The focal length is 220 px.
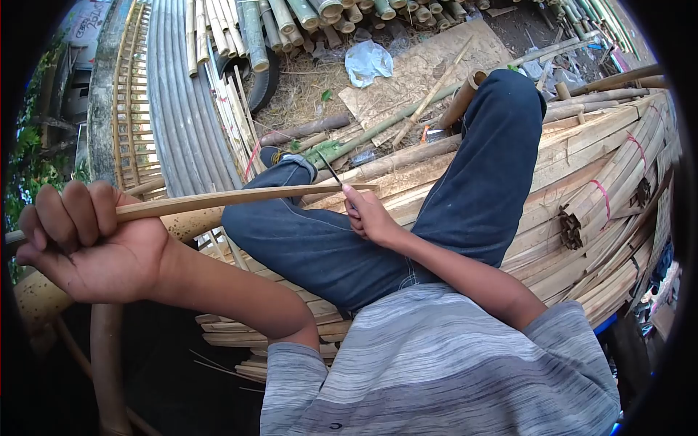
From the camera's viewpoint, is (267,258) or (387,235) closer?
(387,235)

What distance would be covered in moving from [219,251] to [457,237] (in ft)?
2.439

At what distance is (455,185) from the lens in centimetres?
36.7

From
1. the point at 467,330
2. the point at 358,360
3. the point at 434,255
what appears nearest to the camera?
the point at 467,330

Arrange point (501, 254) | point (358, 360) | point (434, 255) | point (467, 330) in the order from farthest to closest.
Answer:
1. point (501, 254)
2. point (434, 255)
3. point (358, 360)
4. point (467, 330)

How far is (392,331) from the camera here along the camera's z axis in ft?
0.935

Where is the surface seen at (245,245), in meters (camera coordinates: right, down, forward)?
(-0.192, 0.064, 0.390)

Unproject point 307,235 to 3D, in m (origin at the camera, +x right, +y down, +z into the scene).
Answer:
(-0.076, 0.045, 0.424)

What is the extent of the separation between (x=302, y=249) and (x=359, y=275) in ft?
0.398

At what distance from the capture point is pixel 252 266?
689mm

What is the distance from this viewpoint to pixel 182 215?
1.300 feet

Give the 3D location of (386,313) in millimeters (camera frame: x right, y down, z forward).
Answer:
(64, 165, 333)

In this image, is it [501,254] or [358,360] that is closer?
[358,360]

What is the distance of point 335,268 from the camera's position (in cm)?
42.4

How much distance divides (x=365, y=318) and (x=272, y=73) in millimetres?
1407

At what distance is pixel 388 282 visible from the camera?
1.362 feet

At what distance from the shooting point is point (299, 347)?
261mm

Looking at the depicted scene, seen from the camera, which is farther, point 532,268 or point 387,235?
point 532,268

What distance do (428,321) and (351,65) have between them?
52.83 inches

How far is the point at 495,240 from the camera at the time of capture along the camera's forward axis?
33.3 centimetres

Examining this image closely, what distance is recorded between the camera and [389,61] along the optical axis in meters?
1.097

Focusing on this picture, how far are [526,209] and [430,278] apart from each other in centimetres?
36.5

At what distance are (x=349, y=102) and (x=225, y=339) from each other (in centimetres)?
150.8
